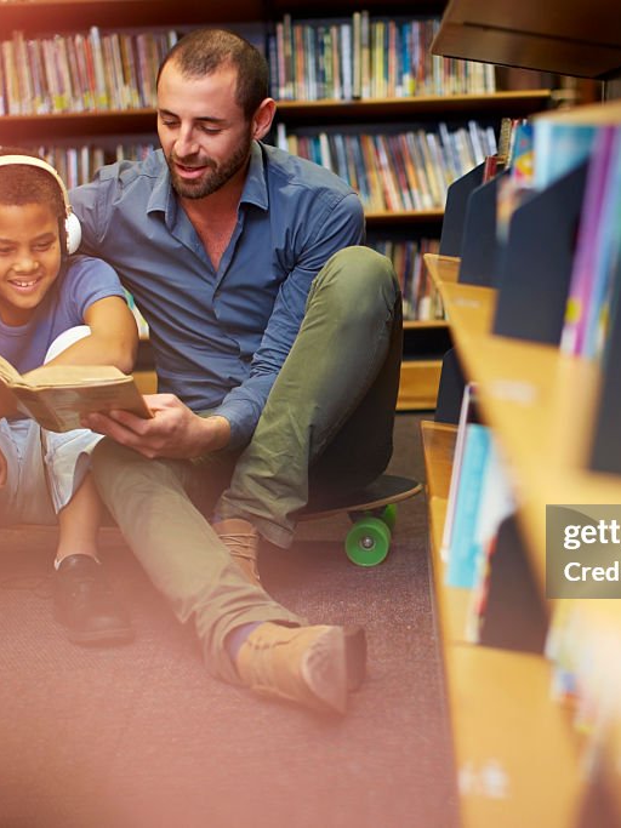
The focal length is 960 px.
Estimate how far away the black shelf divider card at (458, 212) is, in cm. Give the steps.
Opposite edges: (478, 164), (448, 256)
Actual span ≈ 17.7 cm
Apparent span = √((478 - 448)² + (256 - 164)²) = 97 px
Depth = focal length × actual span / apparent span = 960 × 17.7 / 97 = 175.2 cm
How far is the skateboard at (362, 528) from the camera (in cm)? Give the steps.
Opposite edges: (417, 481), (348, 561)
Actual span ≈ 19.4 cm
Apparent span = √((417 - 348)² + (561 - 481)²) = 106 px
Depth = focal length × actual span / apparent span = 960 × 19.4 / 106 = 175.7 cm
